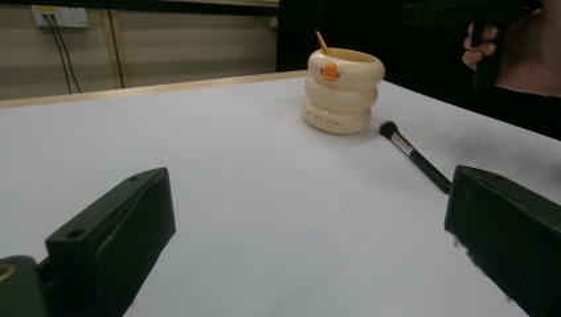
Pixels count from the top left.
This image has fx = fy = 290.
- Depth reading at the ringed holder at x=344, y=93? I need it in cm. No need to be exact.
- 36 cm
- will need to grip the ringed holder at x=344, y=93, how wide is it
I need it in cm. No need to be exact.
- 10 cm
